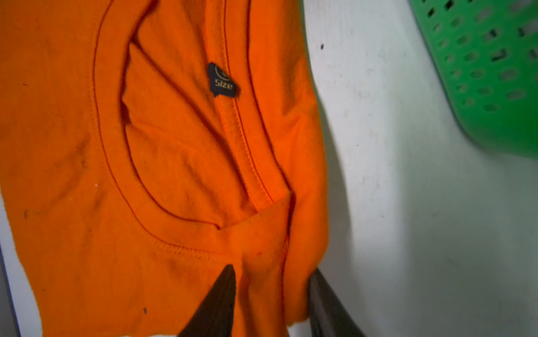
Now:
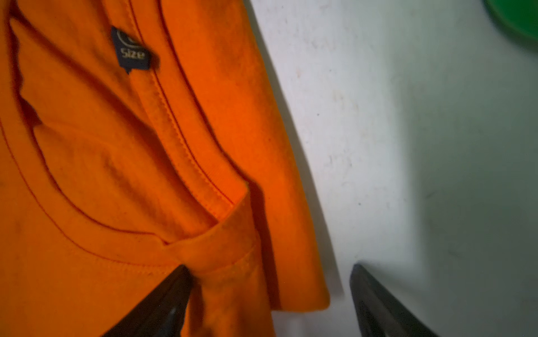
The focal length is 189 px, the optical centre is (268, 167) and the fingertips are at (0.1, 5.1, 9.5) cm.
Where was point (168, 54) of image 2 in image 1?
[247, 87]
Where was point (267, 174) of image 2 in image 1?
[306, 187]
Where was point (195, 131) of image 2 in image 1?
[259, 147]
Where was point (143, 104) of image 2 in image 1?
[222, 121]
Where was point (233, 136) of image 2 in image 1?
[287, 154]
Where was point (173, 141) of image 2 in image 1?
[241, 152]
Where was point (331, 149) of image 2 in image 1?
[365, 172]
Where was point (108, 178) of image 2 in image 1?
[186, 174]
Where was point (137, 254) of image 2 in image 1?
[192, 240]
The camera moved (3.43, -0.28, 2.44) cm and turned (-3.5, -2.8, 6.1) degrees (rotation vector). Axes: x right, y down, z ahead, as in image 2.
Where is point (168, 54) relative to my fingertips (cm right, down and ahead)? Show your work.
Match in image 1: (247, 87)
Lens distortion: small
Without the rotation = (247, 87) rotated by (3.5, 2.8, -6.1) degrees = (247, 76)
Parallax in x = 247 − 168 = 79 px
Pixels from centre = 247 − 268 = -21 px
Depth = (focal length × move right − pixels from centre × move ahead) / parallax = (189 × 3.43 − (-21) × 2.44) / 79 = (648.27 − (-51.24)) / 79 = 699.51 / 79 = 8.9 cm
Right of the camera ≈ -4.7 cm
Down from the camera ≈ -4.9 cm
From the fingertips = (right, down, depth) − fingertips = (-4.7, -4.9, 8.9) − (0.1, 5.1, 9.5) = (-4.8, -10.0, -0.6) cm
Would closing now pinch that exact spot? no
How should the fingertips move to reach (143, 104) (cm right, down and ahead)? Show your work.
Match in image 1: (222, 121)
Lens distortion: small
Without the rotation = (222, 121) rotated by (3.5, 2.8, -6.1) degrees = (226, 114)
Parallax in x = 226 − 143 = 83 px
Pixels from centre = 226 − 268 = -42 px
Depth = (focal length × move right − pixels from centre × move ahead) / parallax = (189 × 3.43 − (-42) × 2.44) / 83 = (648.27 − (-102.48)) / 83 = 750.75 / 83 = 9.0 cm
Right of the camera ≈ -6.0 cm
Down from the camera ≈ -2.8 cm
From the fingertips = (right, down, depth) − fingertips = (-6.0, -2.8, 9.0) − (0.1, 5.1, 9.5) = (-6.1, -7.9, -0.5) cm
Would closing now pinch that exact spot? no
